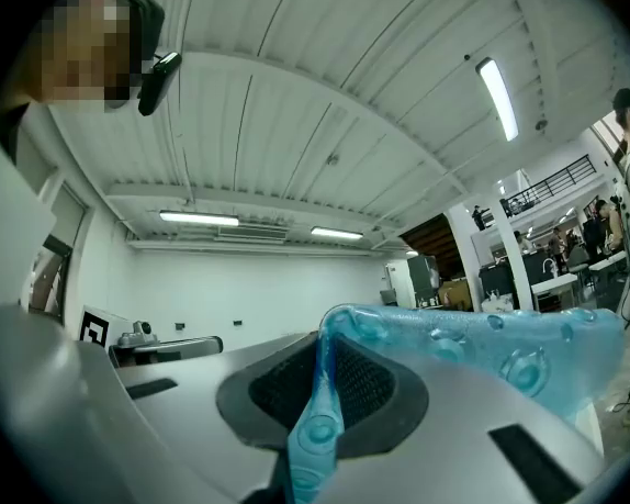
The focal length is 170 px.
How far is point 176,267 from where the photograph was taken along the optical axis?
9.858 ft

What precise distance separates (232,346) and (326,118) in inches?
159.06

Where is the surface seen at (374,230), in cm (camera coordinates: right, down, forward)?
(120.8, -45.0, 320.0)

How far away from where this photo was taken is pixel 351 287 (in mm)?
4545

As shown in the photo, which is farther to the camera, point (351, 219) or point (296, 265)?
point (296, 265)

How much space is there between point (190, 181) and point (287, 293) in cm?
290.6

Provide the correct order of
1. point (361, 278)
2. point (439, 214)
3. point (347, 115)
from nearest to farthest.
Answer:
point (347, 115), point (439, 214), point (361, 278)

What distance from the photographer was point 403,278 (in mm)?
5450

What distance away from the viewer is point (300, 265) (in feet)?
13.731

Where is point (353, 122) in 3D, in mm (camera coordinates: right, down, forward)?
(385, -1357, 1440)

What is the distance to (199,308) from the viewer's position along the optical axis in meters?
2.954

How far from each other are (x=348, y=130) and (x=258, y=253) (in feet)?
10.438

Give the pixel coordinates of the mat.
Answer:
(495, 344)

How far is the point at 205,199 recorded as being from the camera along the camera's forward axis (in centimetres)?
203.6

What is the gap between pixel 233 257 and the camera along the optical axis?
3589 millimetres

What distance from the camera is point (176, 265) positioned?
118.79 inches

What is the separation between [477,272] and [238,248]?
5.115m

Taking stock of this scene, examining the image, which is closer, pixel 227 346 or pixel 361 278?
pixel 227 346
